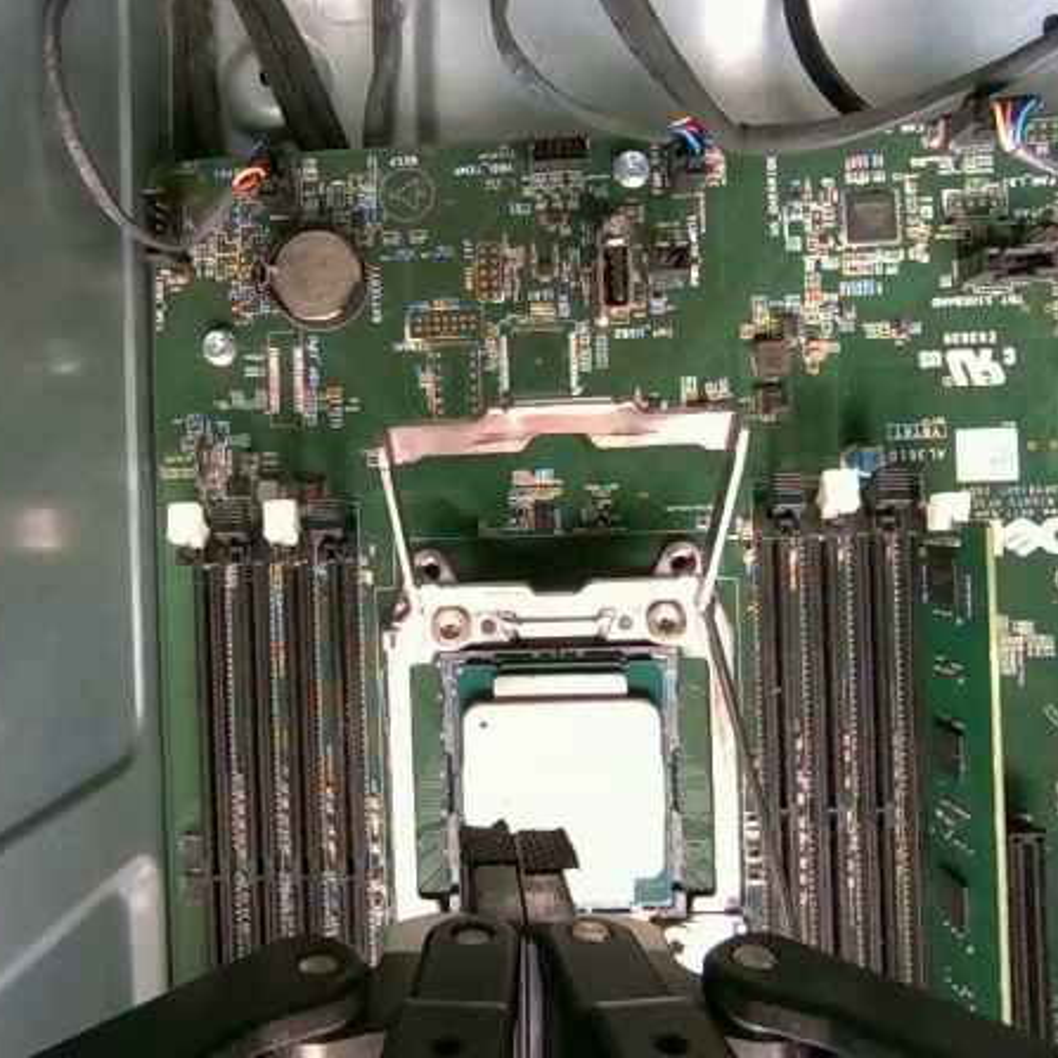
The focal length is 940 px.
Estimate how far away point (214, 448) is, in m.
0.21
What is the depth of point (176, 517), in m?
0.20
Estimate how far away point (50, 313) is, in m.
0.17
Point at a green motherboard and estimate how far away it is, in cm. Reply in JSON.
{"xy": [550, 436], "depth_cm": 20.8}
